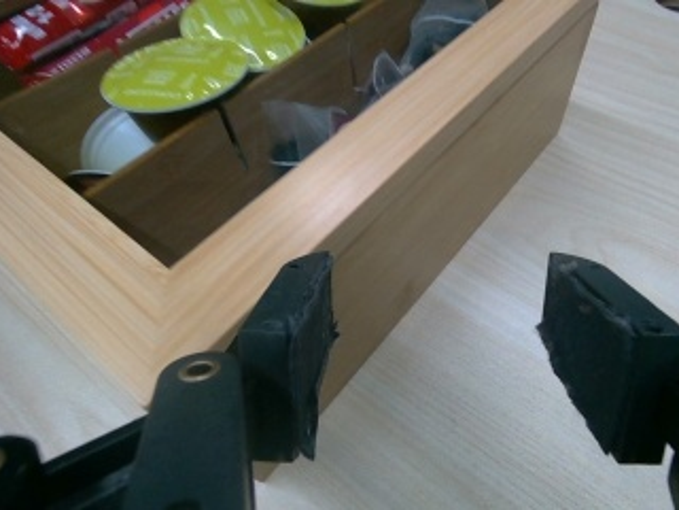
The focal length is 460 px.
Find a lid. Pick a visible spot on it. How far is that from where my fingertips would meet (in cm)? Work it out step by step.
Where the fingertips would meet: pixel (434, 281), depth: about 11.2 cm
Lid: pixel (179, 73), depth: about 16.7 cm
Forward = object depth - fingertip depth = 16.7 - 11.2 = 5.5 cm
Right of the fingertips: about -8.8 cm
Down from the fingertips: about -7.2 cm
Distance = sqrt(forward^2 + right^2 + down^2) = sqrt(5.5^2 + (-8.8)^2 + (-7.2)^2) = 12.6 cm
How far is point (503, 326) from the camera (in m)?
0.194
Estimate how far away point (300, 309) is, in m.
0.073
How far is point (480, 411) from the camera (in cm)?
17.4
